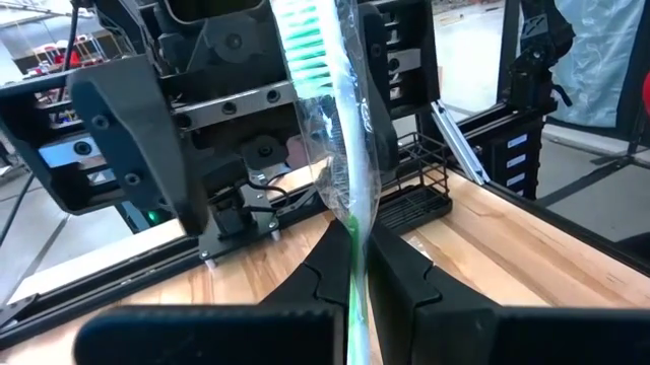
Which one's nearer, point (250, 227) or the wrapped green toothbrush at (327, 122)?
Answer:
wrapped green toothbrush at (327, 122)
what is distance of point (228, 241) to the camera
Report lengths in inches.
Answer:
19.7
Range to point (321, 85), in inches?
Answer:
3.5
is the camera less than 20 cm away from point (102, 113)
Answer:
yes
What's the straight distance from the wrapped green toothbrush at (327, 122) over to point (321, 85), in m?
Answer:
0.010
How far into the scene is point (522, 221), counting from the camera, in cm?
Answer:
41.3
